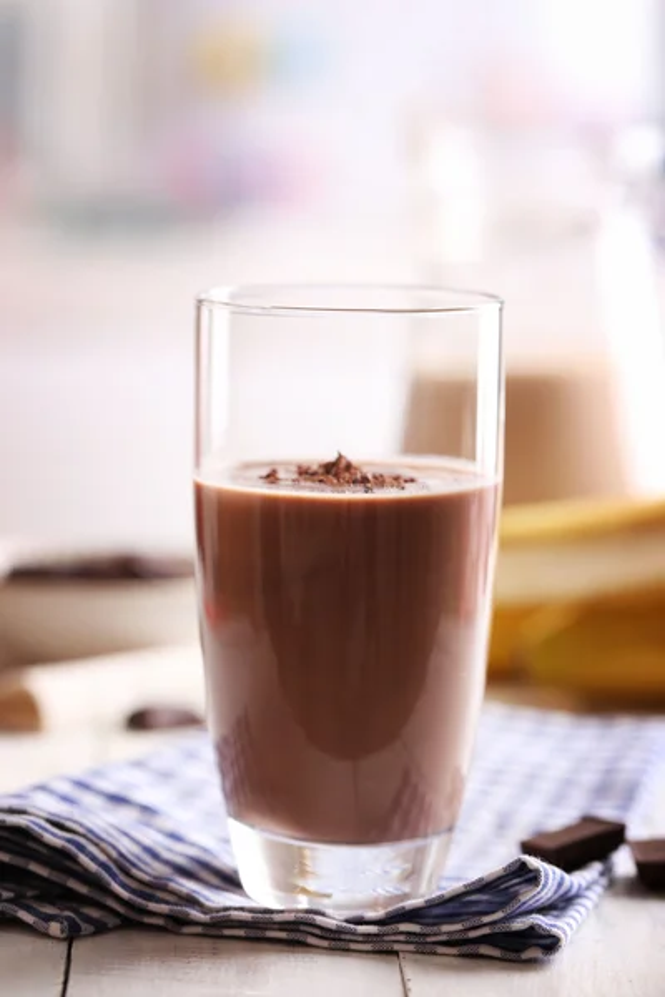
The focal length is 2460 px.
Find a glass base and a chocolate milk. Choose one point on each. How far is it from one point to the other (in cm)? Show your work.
Glass base: pixel (336, 871), depth ≈ 56.5 cm
Chocolate milk: pixel (343, 645), depth ≈ 55.8 cm
Difference across the image ≈ 5.2 cm
Depth difference = 56.5 - 55.8 = 0.7 cm
Distance = √(difference across the image² + depth difference²) = √(5.2² + 0.7²) = 5.2 cm
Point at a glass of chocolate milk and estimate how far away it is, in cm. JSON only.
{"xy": [344, 580], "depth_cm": 55.5}
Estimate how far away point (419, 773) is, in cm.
57.5
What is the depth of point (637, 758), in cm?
69.9
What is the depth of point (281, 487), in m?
0.560
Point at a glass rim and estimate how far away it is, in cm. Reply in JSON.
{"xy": [283, 293], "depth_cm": 61.1}
